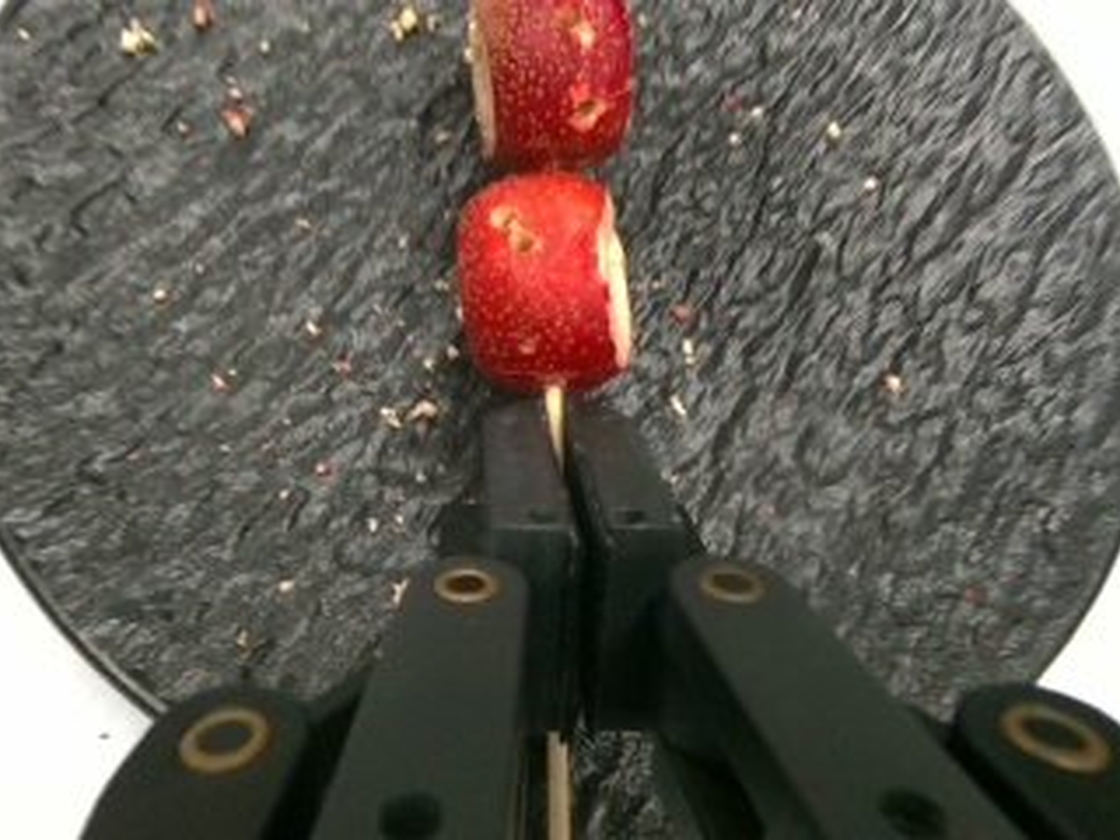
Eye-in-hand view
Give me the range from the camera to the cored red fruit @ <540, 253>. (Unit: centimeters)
9.3 cm
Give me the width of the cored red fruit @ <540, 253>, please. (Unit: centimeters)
2.1 cm
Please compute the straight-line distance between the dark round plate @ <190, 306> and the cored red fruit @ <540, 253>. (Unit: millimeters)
65 mm
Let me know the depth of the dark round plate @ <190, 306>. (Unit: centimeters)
12.7 cm
